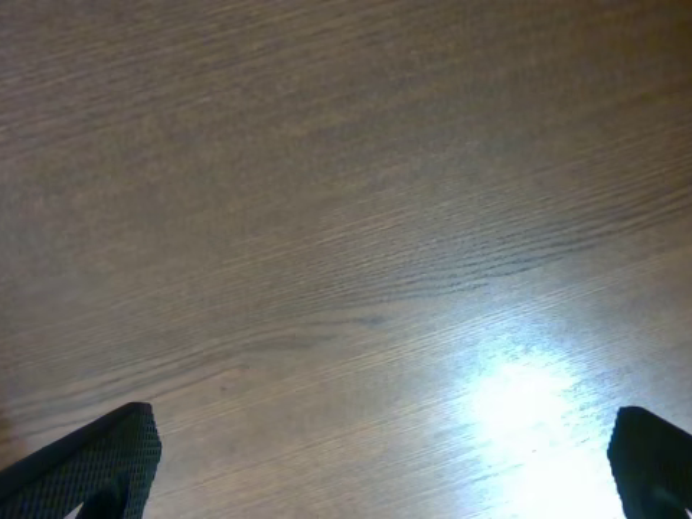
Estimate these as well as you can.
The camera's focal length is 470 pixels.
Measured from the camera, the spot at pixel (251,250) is 0.309 m away.
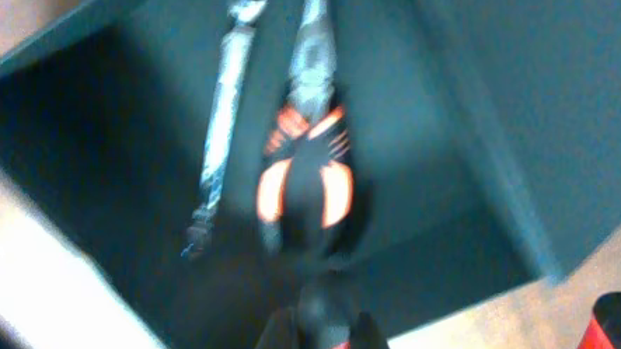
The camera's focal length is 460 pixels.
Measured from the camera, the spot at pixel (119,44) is 0.243 m away.
